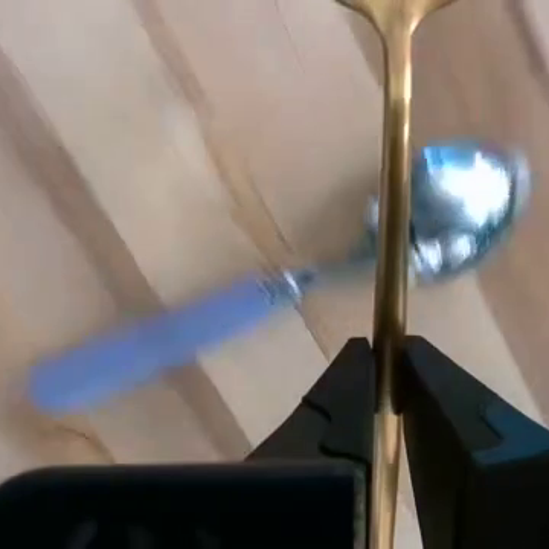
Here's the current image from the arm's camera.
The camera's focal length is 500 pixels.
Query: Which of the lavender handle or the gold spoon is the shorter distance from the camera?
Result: The gold spoon.
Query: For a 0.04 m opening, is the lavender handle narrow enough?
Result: Yep.
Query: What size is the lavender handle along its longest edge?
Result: About 0.087 m.
